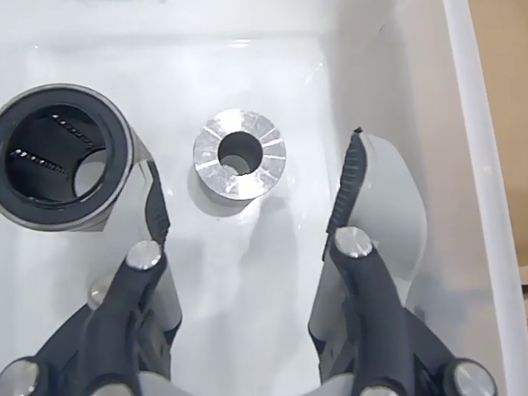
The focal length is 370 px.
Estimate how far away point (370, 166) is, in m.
0.10
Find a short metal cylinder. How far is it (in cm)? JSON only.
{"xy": [59, 152], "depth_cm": 15.8}
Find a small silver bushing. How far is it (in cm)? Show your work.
Position in the image: (239, 150)
Edges: (217, 114), (260, 196)
Span in the image = sqrt((260 - 217)^2 + (196 - 114)^2) = 93 px
Actual span: about 3.8 cm
Distance from the camera = focal length * actual span / span in the image = 370 * 3.8 / 93 = 15.1 cm
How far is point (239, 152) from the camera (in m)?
0.16
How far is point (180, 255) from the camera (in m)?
0.19
